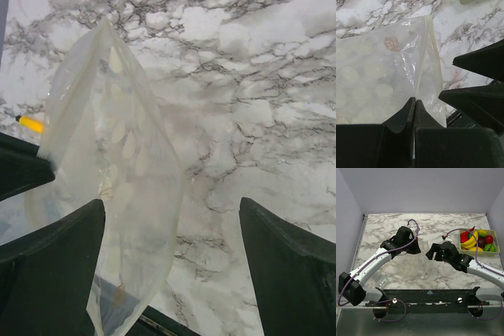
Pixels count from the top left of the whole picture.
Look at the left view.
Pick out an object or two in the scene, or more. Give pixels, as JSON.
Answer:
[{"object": "bag", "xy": [121, 168]}]

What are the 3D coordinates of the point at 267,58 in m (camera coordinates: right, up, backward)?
(0.104, 0.114, -0.280)

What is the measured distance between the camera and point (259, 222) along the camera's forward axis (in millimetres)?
109

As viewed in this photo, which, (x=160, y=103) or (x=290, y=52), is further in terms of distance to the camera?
(x=160, y=103)

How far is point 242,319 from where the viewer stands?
28.7 centimetres

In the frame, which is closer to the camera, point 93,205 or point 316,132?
point 93,205

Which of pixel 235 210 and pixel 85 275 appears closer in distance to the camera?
pixel 85 275

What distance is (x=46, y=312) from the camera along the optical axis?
8.7cm

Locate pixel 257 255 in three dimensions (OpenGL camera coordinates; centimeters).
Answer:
(3.8, -3.6, -11.2)

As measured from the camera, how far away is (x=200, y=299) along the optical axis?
0.315 metres

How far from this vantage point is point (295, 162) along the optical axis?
0.862ft

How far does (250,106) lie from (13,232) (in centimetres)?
42.3

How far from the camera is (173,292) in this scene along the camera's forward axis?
1.099 feet

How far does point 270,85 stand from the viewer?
278 mm

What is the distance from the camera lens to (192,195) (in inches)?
12.77

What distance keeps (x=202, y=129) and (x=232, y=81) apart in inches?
2.43

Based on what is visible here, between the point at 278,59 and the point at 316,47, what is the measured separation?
0.114ft

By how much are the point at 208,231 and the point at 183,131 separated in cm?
12.2
